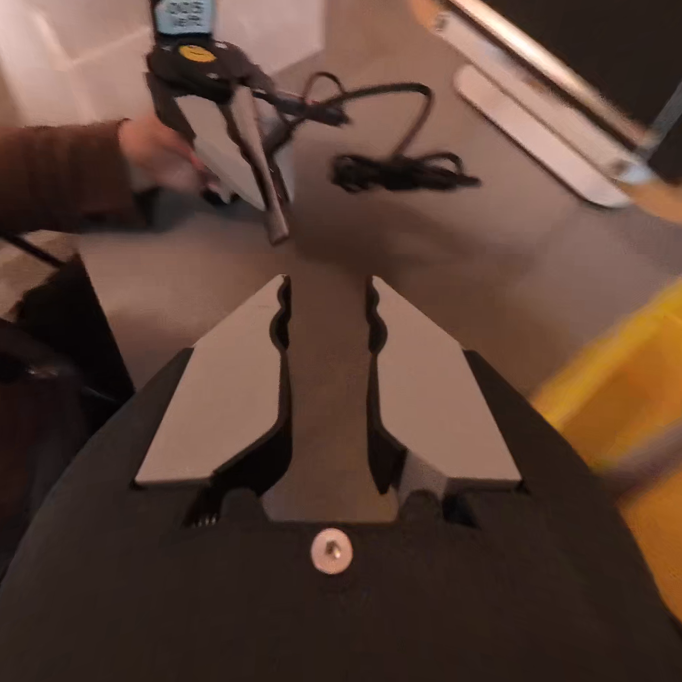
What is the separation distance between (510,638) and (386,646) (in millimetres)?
15

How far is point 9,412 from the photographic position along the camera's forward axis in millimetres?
358

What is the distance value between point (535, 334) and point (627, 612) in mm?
295

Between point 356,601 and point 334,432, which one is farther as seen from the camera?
point 334,432

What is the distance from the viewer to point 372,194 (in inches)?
13.80

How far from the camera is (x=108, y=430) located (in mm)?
72

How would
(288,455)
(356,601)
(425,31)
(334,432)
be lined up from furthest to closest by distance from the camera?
1. (425,31)
2. (334,432)
3. (288,455)
4. (356,601)

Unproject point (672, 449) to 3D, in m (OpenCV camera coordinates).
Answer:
(0.214, 0.068, 0.239)

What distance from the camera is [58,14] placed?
1.235 ft

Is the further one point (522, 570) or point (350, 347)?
point (350, 347)

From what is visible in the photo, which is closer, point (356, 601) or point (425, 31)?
point (356, 601)

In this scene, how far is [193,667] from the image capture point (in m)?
0.04

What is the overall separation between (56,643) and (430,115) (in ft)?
1.49

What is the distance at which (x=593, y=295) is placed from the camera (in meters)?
0.32

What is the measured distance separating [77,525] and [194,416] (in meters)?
0.03

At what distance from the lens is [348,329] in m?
0.32

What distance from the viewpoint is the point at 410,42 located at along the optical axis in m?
0.39

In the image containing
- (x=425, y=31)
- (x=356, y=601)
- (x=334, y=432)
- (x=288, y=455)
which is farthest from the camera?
(x=425, y=31)

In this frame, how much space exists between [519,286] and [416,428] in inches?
11.69

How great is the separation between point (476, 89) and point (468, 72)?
0.086 feet

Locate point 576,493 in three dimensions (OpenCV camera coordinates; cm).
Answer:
(4.1, 2.6, 6.5)

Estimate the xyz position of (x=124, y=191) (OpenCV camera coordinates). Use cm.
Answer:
(-21.2, -14.8, 32.3)

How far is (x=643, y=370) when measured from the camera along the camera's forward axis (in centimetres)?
27.8
